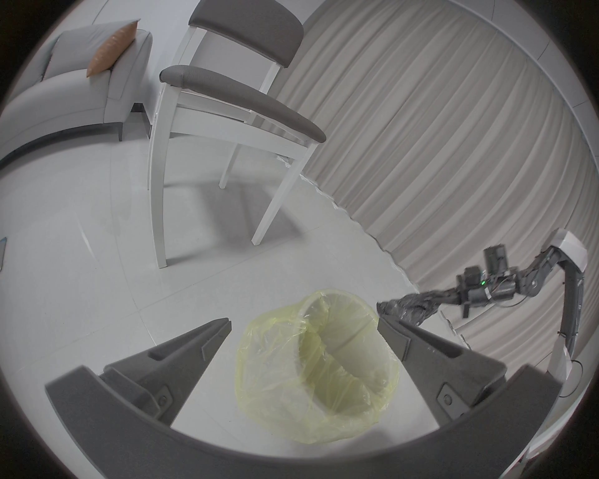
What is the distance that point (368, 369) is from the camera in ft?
0.837

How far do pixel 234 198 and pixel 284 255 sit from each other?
0.374 meters

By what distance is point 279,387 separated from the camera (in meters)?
0.150

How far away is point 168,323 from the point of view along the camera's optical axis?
28.6cm

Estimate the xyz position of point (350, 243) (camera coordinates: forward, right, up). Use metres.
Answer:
(1.078, 0.352, -0.017)

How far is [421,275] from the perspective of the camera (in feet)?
3.830

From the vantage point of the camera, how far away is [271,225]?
2.453 ft

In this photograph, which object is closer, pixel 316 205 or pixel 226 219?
pixel 226 219

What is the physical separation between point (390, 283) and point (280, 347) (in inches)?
41.44

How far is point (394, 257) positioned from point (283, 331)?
1423mm

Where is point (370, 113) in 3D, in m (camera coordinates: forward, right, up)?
(1.086, 0.608, 1.081)

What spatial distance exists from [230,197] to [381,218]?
1171 mm

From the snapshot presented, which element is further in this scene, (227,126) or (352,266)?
(352,266)

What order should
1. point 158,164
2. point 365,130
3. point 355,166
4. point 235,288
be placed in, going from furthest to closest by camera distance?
point 355,166 → point 365,130 → point 235,288 → point 158,164

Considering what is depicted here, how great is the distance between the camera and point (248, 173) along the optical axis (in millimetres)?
996

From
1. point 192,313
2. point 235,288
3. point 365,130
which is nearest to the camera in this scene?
point 192,313

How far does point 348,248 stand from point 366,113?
1.197 meters

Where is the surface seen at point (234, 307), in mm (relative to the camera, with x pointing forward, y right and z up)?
(412, -181, -184)

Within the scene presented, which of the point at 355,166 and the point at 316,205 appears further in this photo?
the point at 355,166

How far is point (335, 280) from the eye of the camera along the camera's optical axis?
72.0 cm

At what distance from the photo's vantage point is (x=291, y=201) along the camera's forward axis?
103.0 centimetres

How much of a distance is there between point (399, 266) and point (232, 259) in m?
1.366

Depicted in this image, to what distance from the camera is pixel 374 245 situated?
130.3 cm
